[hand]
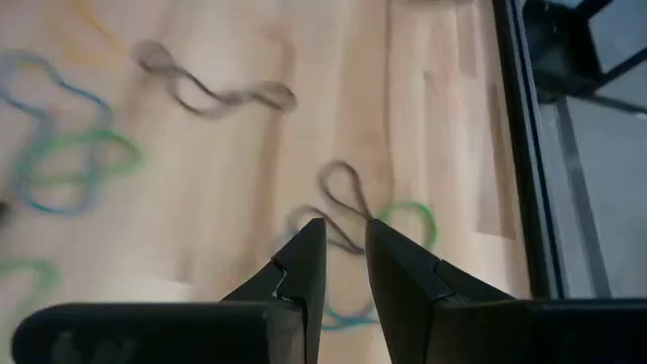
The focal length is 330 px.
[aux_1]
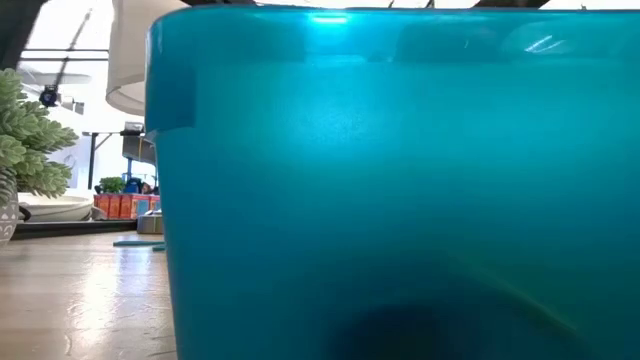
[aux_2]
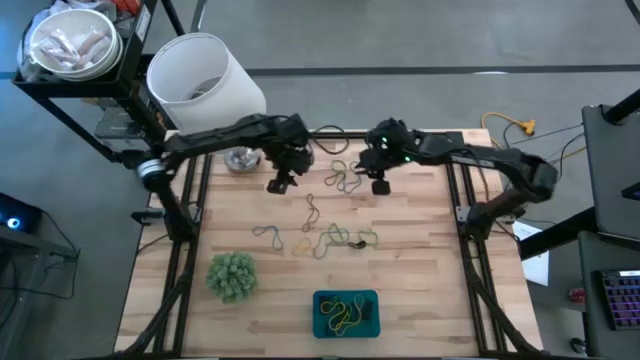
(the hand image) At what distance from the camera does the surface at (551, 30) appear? 144.9 cm
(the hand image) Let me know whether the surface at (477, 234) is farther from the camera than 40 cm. no
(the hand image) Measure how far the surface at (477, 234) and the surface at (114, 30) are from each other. 35.5 cm
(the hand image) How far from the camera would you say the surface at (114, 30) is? 27.5 cm
